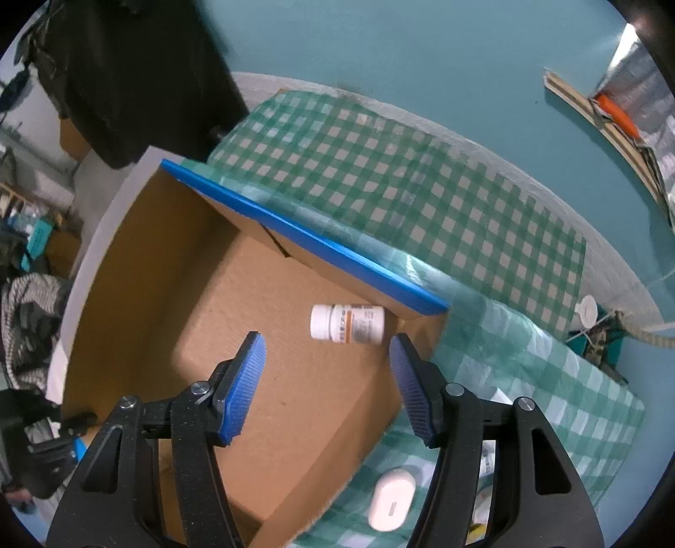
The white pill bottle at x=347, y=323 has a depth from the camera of 194 millimetres.
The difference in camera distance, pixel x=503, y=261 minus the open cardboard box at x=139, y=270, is 348 millimetres.
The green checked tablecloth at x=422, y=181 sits 583 millimetres from the camera.
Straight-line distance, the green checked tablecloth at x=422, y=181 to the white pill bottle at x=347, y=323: 517 millimetres.
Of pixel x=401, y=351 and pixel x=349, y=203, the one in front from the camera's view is pixel x=401, y=351.
